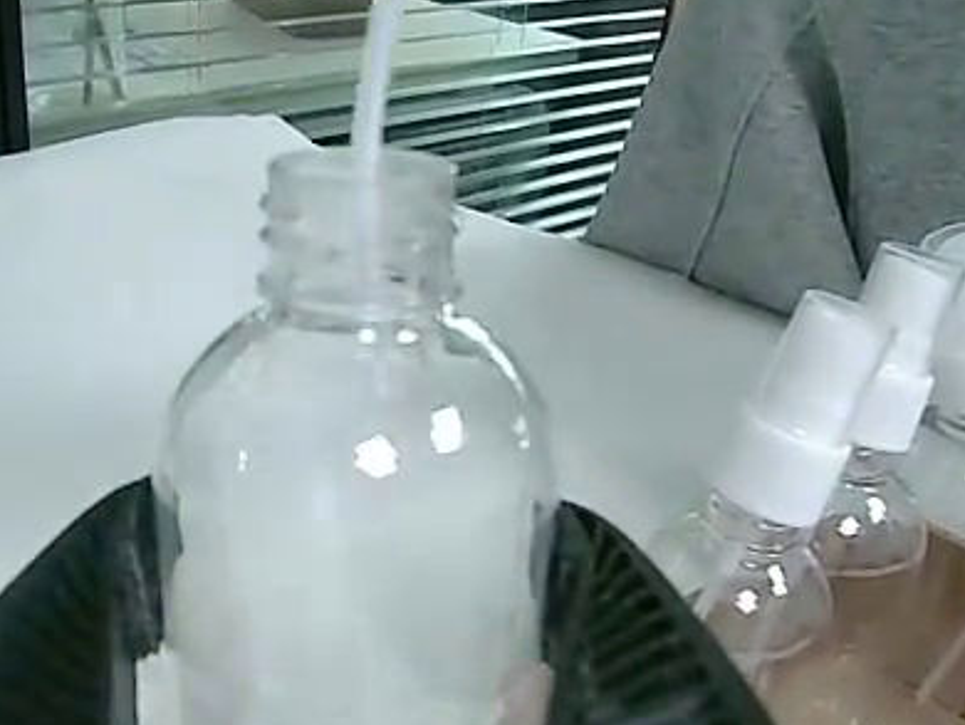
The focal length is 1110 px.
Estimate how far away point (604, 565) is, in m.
0.116
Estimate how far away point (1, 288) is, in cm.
51.3
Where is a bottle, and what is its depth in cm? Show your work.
Pixel: (355, 483)
Opposite edges: (164, 553), (545, 553)
Apparent size = 545 - 164 = 381 px
Actual size ≈ 4.3 cm
Distance = focal length × actual size / apparent size = 1110 × 4.3 / 381 = 12.5 cm
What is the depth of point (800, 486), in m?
0.203
